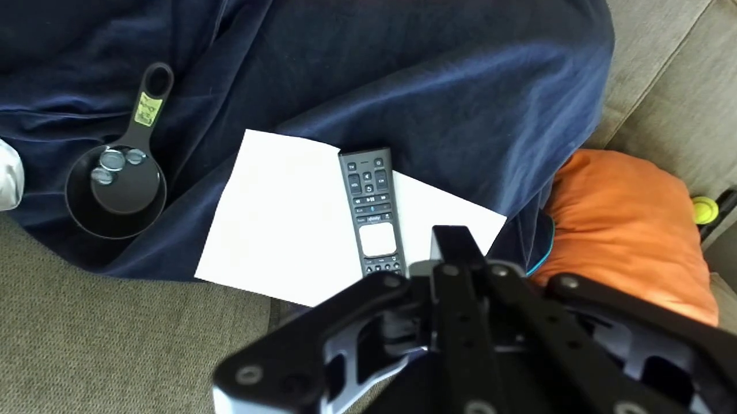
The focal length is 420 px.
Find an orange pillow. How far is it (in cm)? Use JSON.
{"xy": [620, 207], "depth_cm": 70.7}
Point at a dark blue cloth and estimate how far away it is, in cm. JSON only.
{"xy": [459, 81], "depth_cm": 41.7}
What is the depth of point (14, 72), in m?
0.346
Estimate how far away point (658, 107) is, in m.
0.794
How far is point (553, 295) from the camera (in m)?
0.119
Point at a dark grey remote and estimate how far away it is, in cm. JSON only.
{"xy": [364, 164], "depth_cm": 41.0}
